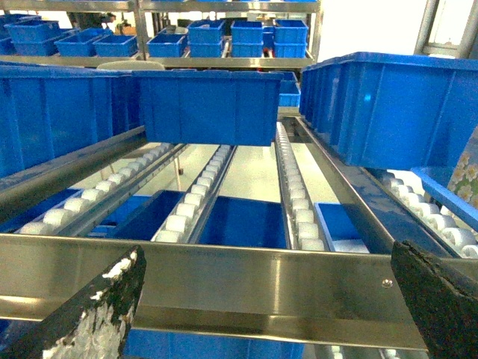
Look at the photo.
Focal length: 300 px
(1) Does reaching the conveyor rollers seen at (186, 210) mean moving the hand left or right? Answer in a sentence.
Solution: With the gripper as reference, the conveyor rollers seen at (186, 210) sit to the left.
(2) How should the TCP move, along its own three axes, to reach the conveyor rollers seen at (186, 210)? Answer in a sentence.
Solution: Shift 0.086 m to the left, 0.160 m down and 0.252 m forward.
